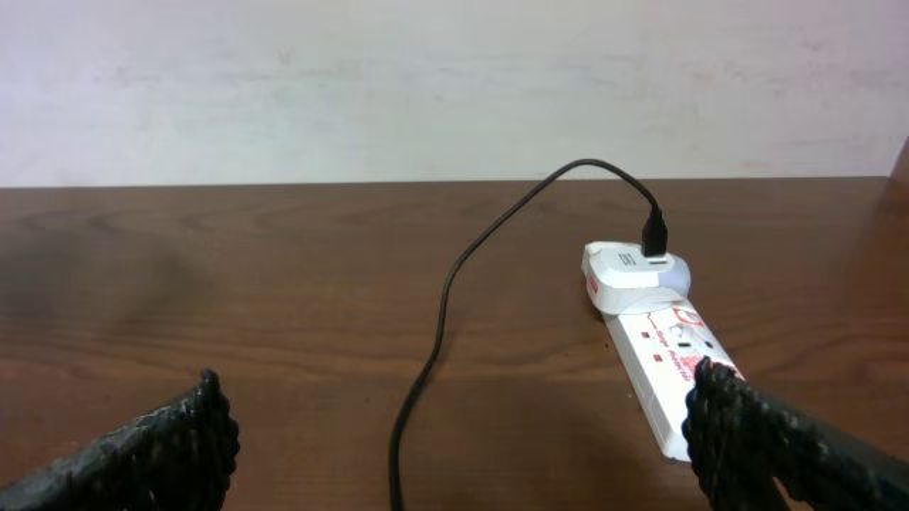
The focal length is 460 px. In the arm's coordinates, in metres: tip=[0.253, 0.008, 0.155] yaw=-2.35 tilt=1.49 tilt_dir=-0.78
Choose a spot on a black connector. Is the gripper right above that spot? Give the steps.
Black connector: at (655, 236)
Where the gripper would land: below the picture
Offset right in the picture ≈ 0.146 m
Offset up in the picture ≈ 0.232 m
Picture right, in the arm's axes = (cos(yaw), sin(yaw)) = (cos(-2.35), sin(-2.35)) = (-0.703, -0.711)
Picture up, in the arm's axes = (-sin(yaw), cos(yaw)) = (0.711, -0.703)
Move = offset right × picture right + offset up × picture up = 0.146 × (-0.703, -0.711) + 0.232 × (0.711, -0.703) = (0.062, -0.267) m
Target = tip + move = (0.253, 0.008) + (0.062, -0.267) = (0.315, -0.259) m
Distance to move = √(0.062² + (-0.267)²) = 0.274 m
Lined up (within 0.02 m)? 0.274 ≥ 0.02, so no
